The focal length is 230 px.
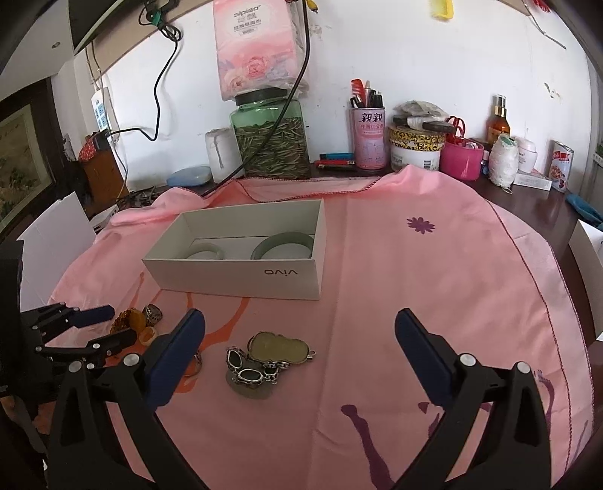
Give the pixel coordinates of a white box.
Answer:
(241, 271)

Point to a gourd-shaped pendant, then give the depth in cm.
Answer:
(281, 347), 15.5 cm

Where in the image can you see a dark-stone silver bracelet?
(245, 368)

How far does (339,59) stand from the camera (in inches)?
12.78

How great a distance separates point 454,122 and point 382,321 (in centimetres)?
39.0

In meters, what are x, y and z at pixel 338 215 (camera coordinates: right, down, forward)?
(0.051, -0.040, 0.291)

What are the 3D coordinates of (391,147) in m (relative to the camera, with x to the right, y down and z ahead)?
(0.165, -0.176, 0.364)

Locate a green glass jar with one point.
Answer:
(274, 141)

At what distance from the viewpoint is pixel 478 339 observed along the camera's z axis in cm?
12.9

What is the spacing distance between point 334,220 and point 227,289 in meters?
0.152

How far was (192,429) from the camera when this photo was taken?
0.372 feet

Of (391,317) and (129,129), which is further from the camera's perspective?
(129,129)

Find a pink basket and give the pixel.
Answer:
[462, 158]

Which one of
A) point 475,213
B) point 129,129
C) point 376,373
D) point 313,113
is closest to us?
point 376,373

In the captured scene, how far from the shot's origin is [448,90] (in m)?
0.305

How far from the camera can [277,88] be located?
28.4 centimetres

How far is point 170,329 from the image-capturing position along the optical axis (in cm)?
18.8

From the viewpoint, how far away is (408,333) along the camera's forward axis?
8.7 centimetres

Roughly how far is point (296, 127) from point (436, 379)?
351 mm

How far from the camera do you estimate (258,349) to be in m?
0.154

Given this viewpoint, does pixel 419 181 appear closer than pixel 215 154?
Yes

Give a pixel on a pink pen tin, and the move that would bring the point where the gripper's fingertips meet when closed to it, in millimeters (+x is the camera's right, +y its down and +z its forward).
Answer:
(369, 136), offset (122, -229, 230)

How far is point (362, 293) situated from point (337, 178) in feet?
0.728
